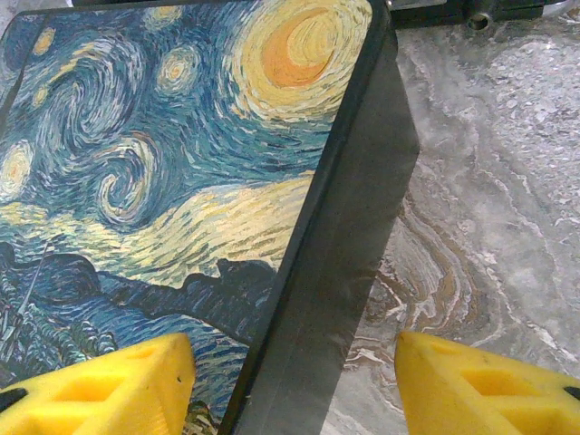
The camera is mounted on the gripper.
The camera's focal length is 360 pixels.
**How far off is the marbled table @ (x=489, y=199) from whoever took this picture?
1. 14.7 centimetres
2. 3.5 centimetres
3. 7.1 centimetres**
1.

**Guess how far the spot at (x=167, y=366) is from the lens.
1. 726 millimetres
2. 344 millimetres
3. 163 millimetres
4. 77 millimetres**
4.

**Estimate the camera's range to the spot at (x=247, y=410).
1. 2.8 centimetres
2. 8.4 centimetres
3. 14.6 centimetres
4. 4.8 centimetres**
2.

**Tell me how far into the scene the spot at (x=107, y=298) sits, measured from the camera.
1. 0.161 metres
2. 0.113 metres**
2.

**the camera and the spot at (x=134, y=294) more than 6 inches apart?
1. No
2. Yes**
1.

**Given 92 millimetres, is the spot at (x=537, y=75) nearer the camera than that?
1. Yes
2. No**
2.

